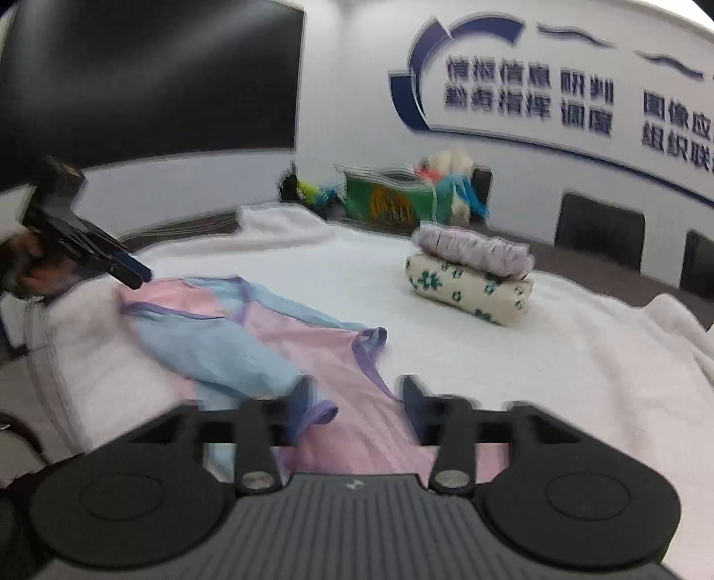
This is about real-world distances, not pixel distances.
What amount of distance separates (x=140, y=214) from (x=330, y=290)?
79.37 inches

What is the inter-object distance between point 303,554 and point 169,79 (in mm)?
2494

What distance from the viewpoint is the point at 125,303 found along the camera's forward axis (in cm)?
38.8

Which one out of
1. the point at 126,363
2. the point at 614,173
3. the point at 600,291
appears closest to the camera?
the point at 126,363

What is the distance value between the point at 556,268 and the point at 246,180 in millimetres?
2389

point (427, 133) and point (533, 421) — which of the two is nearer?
point (533, 421)

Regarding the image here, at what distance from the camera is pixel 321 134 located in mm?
2868

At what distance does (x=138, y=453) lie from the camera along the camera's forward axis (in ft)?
0.185

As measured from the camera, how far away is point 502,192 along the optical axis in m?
2.409

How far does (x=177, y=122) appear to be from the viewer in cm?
175.9

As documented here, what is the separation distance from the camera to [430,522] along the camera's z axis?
0.045 m

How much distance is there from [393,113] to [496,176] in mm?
1105

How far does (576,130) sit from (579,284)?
216.3 cm

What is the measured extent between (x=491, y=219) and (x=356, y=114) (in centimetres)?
164.6

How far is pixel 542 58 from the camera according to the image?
1.782 m

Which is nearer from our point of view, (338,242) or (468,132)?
(338,242)

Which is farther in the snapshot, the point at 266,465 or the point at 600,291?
the point at 600,291

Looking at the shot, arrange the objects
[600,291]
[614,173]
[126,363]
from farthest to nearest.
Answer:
[614,173] → [600,291] → [126,363]

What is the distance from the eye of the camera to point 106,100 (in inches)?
50.61

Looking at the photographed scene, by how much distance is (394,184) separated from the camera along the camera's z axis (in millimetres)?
790

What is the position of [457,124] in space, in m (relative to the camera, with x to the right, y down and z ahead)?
(0.827, -1.515, 2.411)

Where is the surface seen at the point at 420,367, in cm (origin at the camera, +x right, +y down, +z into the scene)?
(6.2, 6.3, 33.2)

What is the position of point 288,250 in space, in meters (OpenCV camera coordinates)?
(-0.141, -0.109, 0.650)
